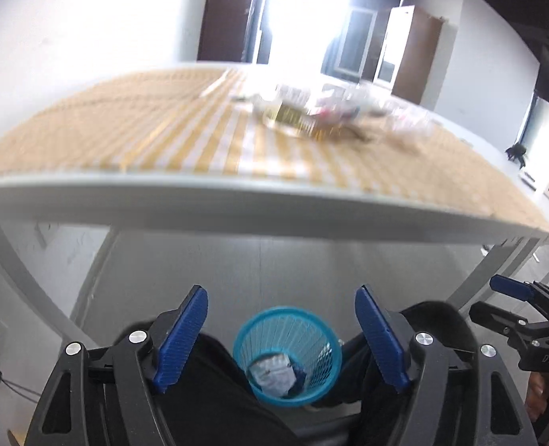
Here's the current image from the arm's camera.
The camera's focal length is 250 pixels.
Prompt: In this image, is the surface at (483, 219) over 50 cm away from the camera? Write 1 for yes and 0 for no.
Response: 0

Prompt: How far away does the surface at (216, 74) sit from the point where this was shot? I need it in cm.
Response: That's 59.6 cm.

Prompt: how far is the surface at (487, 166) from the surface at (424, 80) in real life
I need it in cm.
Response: ~236.3 cm

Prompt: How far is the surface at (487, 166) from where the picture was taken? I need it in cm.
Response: I'd say 44.4 cm.

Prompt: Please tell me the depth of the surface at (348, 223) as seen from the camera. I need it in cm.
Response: It's roughly 18.9 cm from the lens.

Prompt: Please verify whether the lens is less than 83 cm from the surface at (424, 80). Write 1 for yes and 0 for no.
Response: 0

